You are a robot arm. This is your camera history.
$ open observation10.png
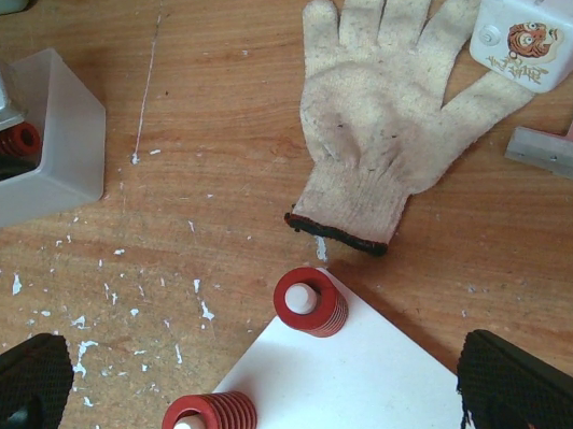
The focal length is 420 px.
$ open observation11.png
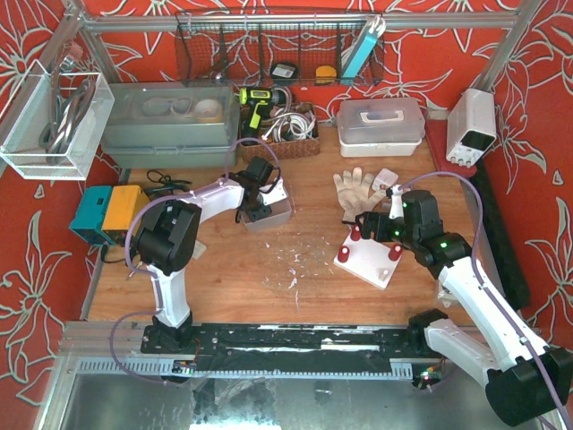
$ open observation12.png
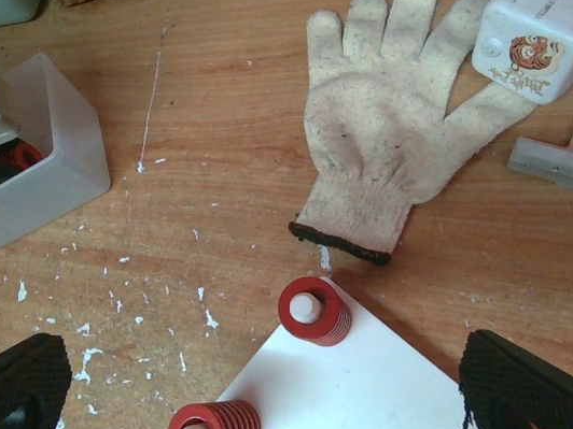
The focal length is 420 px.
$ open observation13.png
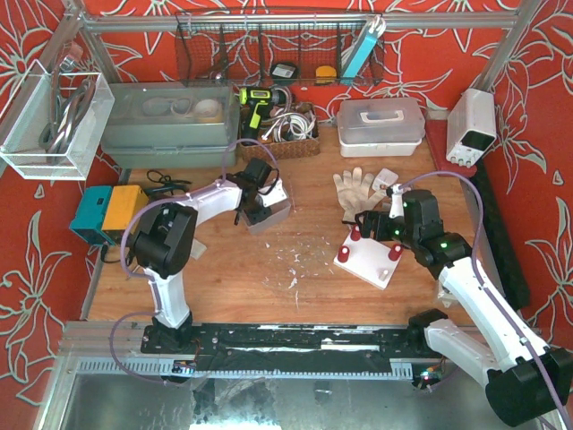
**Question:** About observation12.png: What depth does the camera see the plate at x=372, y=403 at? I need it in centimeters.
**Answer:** 22.6 centimeters.

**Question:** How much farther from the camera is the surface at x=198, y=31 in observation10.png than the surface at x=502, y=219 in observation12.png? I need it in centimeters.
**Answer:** 11.1 centimeters.

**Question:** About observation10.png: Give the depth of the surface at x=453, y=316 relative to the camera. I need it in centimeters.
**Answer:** 24.0 centimeters.

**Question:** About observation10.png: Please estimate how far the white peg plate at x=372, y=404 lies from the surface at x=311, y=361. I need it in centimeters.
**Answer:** 3.8 centimeters.

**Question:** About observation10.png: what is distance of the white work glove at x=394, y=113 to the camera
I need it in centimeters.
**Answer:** 28.1 centimeters.

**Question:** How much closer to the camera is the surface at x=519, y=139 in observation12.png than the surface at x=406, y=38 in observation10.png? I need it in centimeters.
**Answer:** 5.2 centimeters.

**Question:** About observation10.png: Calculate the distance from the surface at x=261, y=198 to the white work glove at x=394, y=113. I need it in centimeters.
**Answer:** 10.6 centimeters.

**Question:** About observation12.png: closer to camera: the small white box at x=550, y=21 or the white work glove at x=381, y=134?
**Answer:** The small white box.

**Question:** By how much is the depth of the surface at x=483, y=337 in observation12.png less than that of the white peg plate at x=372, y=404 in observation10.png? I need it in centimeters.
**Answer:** 13.3 centimeters.

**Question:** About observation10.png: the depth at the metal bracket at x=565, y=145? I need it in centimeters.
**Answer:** 23.5 centimeters.

